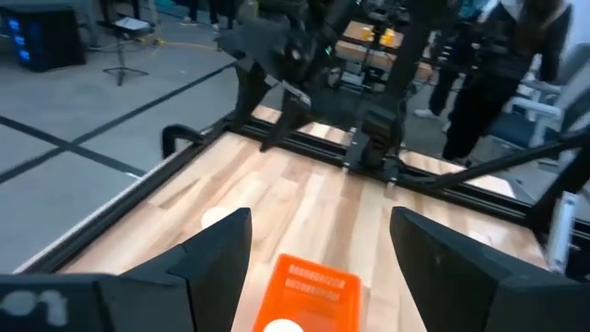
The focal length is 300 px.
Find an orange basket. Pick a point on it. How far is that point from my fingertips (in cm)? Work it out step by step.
Where the fingertips would meet: at (324, 220), depth ≈ 11.0 cm
Orange basket: at (312, 296), depth ≈ 41.5 cm
Ahead = object depth - fingertip depth = 41.5 - 11.0 = 30.5 cm
Right of the fingertips ≈ 1.1 cm
Down from the fingertips ≈ 15.9 cm
Distance = sqrt(ahead^2 + right^2 + down^2) = sqrt(30.5^2 + 1.1^2 + 15.9^2) = 34.4 cm
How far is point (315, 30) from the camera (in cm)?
31.1
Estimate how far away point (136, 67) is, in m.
3.088
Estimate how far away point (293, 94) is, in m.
0.328
